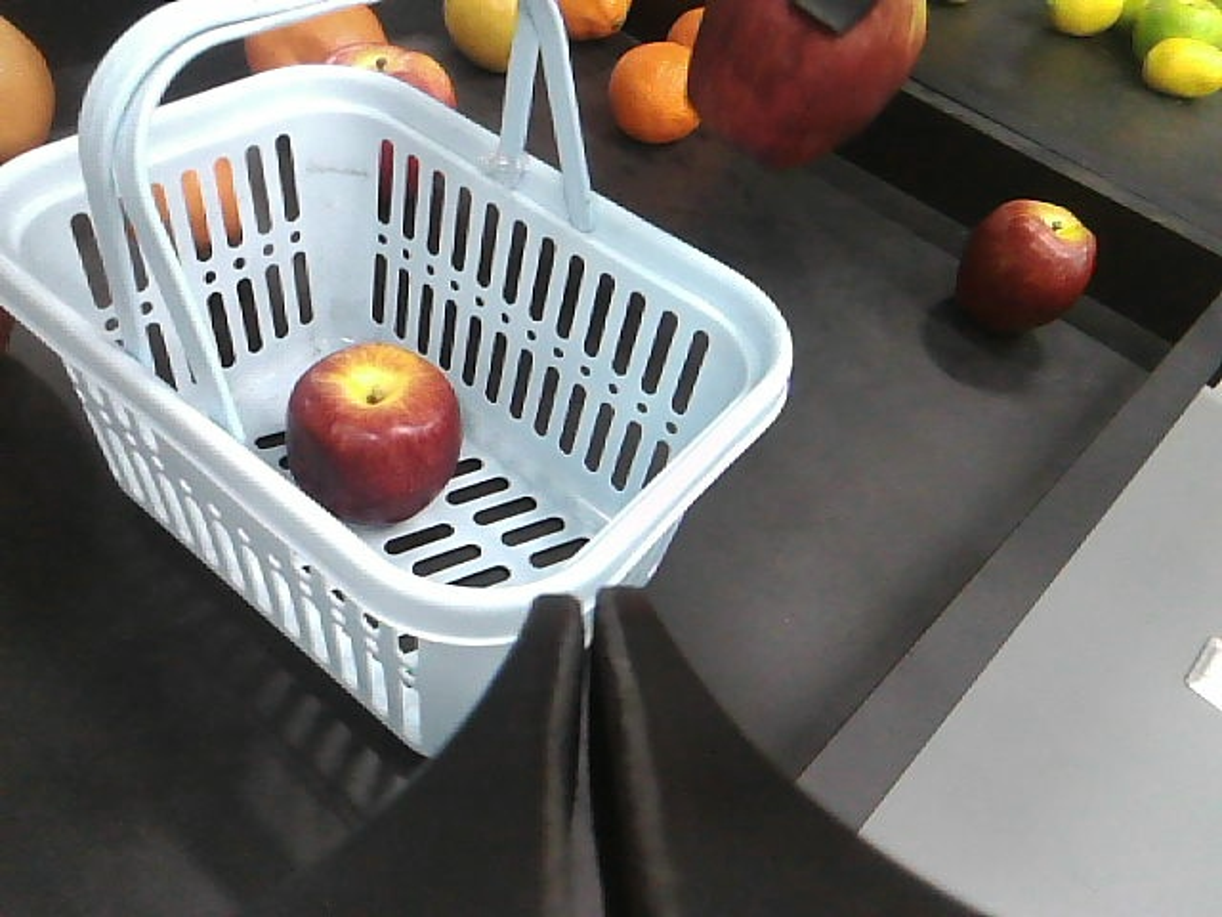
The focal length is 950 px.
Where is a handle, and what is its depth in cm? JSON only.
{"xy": [134, 94], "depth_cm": 25.4}
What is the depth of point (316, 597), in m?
0.325
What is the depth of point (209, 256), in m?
0.447
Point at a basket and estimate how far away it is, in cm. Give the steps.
Position in the image: (613, 362)
Endpoints: (140, 504), (584, 148)
Span in pixels = √((584 - 140)² + (504 - 148)²) = 569 px
Actual span ≈ 23.5 cm
Depth = focal length × actual span / span in pixels = 950 × 23.5 / 569 = 39.2 cm
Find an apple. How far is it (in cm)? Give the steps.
Position in the image: (371, 419)
Endpoints: (374, 342), (374, 524)
Span in pixels = 524 - 342 = 182 px
Actual span ≈ 8.1 cm
Depth = focal length × actual span / span in pixels = 950 × 8.1 / 182 = 42.3 cm
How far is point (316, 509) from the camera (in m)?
0.274
